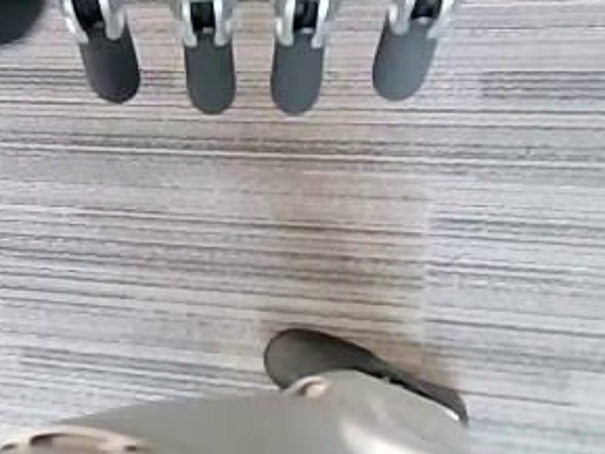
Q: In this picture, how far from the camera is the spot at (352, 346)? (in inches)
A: 23.6
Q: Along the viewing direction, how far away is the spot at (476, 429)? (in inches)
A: 23.9
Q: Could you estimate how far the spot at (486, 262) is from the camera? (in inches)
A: 23.6
